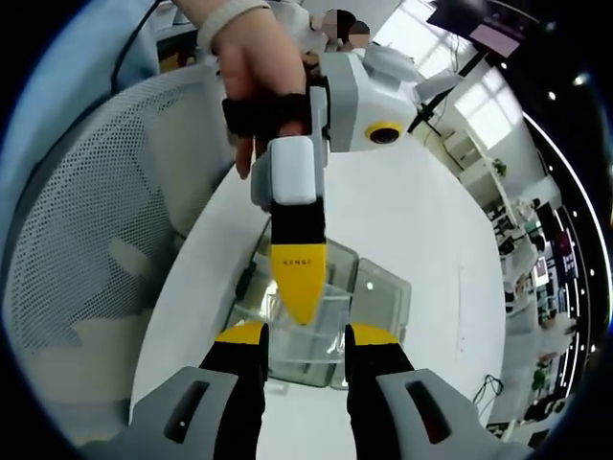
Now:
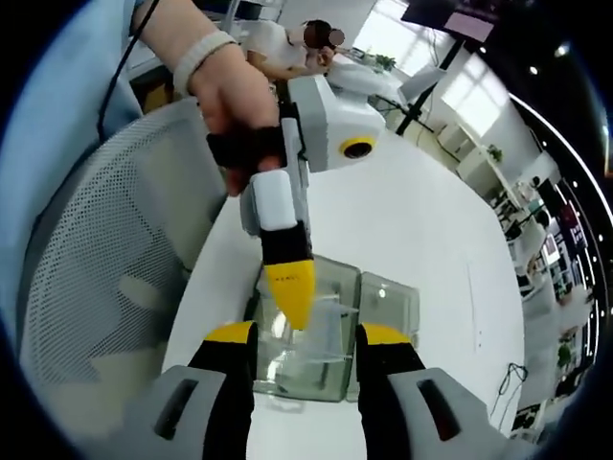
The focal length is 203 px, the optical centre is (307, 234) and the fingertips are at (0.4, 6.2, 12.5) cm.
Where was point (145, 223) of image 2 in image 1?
[145, 182]
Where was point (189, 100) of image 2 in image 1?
[208, 63]
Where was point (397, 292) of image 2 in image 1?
[390, 283]
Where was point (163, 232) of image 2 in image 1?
[162, 193]
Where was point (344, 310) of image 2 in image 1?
[338, 292]
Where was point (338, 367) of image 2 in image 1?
[325, 351]
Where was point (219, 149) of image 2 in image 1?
[236, 114]
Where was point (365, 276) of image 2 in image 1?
[362, 262]
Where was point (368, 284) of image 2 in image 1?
[364, 270]
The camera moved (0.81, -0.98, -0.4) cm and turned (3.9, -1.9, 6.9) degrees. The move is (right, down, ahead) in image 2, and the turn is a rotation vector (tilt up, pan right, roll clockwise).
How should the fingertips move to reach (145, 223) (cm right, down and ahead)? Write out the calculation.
Match in image 1: (145, 182)
Lens distortion: too large to triangulate
Depth by eye ~ 18.2 cm
Right of the camera ~ -19.0 cm
Down from the camera ~ -1.2 cm
Offset = (right, down, depth) - fingertips = (-19.0, -1.2, 18.2) - (0.4, 6.2, 12.5) = (-19.4, -7.4, 5.7) cm
Between the fingers? no
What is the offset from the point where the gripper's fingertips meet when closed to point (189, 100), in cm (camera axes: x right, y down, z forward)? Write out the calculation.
Match in image 1: (208, 63)
Lens distortion: too large to triangulate
Depth by eye ~ 16.4 cm
Right of the camera ~ -13.4 cm
Down from the camera ~ -15.3 cm
Offset = (right, down, depth) - fingertips = (-13.4, -15.3, 16.4) - (0.4, 6.2, 12.5) = (-13.8, -21.5, 3.9) cm
Between the fingers? no
